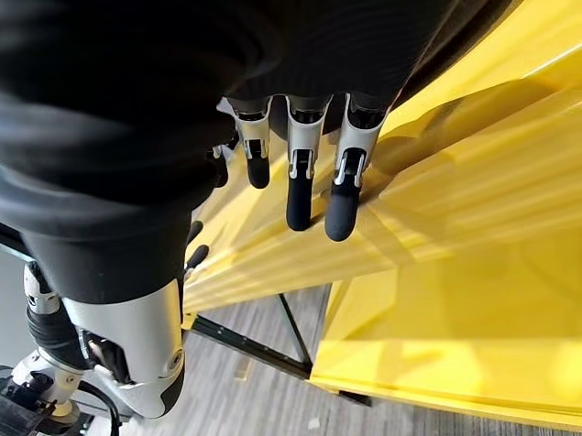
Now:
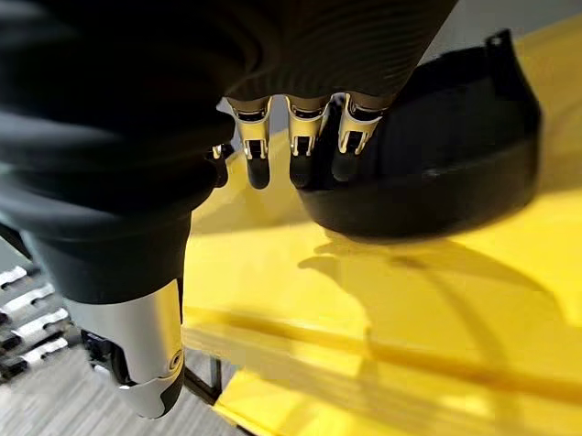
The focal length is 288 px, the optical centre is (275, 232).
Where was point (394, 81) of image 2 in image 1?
on the gripper
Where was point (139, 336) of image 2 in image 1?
on the gripper
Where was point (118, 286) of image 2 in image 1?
on the gripper
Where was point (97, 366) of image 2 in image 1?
on the gripper
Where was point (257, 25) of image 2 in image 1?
on the gripper
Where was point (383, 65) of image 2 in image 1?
on the gripper
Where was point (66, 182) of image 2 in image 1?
on the gripper
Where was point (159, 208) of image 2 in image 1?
on the gripper
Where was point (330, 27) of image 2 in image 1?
on the gripper
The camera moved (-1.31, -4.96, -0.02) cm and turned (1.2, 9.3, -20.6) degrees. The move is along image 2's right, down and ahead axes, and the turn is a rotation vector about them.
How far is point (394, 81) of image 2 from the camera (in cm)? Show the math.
Same point in image 1: it moves with the camera, so can't triangulate
Depth by eye ~ 8.1 cm
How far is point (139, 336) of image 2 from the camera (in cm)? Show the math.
Same point in image 1: it moves with the camera, so can't triangulate
Depth by eye ~ 7.1 cm
